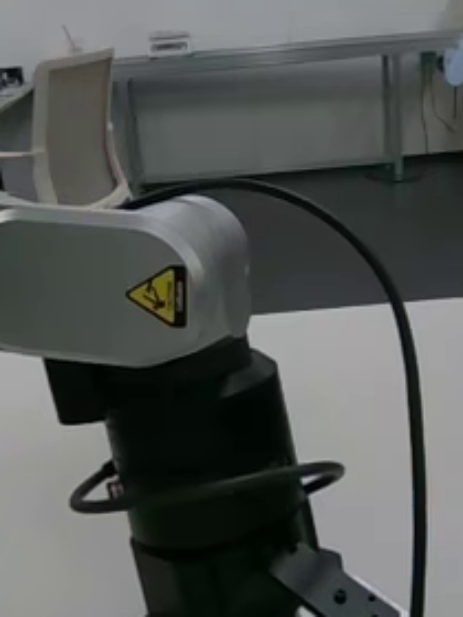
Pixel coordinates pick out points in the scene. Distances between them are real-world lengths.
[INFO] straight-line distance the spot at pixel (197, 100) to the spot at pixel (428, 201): 54.4 inches.
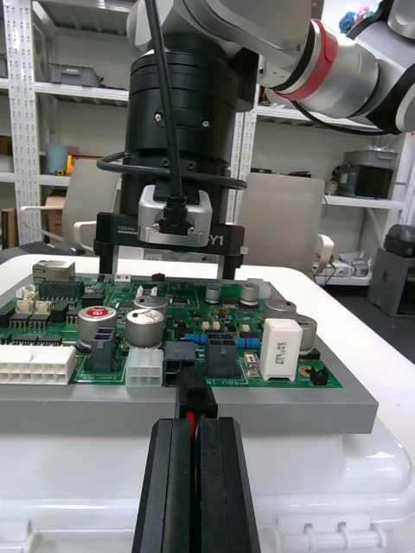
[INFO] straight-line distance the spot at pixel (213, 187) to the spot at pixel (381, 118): 8.8 inches.
